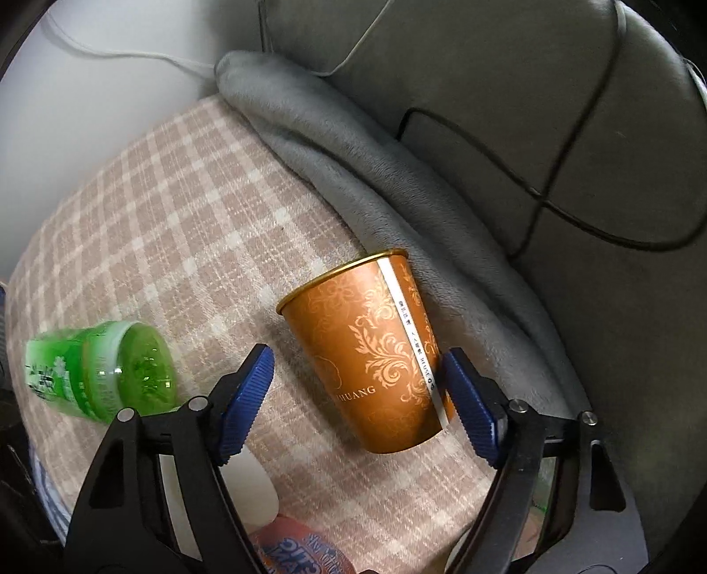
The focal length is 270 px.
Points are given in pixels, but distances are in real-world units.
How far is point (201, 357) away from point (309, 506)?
0.390ft

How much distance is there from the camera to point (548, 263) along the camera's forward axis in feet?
0.36

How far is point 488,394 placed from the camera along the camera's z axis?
0.256 ft

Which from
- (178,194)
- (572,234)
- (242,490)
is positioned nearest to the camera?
(572,234)

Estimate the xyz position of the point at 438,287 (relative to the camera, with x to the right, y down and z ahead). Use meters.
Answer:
(0.044, 0.005, 0.140)

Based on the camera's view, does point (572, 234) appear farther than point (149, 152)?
No

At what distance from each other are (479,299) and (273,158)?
188 millimetres

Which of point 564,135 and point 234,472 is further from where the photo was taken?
point 234,472

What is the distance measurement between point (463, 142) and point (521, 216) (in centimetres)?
4.7

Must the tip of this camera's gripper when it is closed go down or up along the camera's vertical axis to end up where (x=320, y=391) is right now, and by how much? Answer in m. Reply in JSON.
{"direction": "down", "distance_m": 0.031}

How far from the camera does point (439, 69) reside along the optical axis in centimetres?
10.1

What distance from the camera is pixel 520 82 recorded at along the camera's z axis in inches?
2.85

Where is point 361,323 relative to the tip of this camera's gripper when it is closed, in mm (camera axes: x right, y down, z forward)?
(1, -19, -25)

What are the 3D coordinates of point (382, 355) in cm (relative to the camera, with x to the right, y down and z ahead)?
(1.0, 3.0, 10.3)

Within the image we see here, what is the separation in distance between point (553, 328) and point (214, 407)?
16.3 centimetres

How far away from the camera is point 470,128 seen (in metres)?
0.11

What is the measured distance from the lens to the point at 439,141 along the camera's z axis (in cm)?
13.4

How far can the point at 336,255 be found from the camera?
0.18 metres

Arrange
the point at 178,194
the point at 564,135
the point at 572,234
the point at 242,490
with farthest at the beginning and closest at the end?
1. the point at 178,194
2. the point at 242,490
3. the point at 572,234
4. the point at 564,135

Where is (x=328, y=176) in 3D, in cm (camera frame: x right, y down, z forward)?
(-1.9, -6.9, 17.5)

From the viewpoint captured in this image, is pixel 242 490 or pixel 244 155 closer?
pixel 242 490

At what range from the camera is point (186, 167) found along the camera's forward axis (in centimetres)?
19.8

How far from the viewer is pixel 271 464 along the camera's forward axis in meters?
0.13

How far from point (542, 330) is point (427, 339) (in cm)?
7.3

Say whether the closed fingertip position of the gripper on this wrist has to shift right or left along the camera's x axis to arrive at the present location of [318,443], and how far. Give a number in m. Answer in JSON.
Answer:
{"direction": "left", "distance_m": 0.023}

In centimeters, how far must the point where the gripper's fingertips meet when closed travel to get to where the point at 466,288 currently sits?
6.6

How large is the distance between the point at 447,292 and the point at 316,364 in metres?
0.07
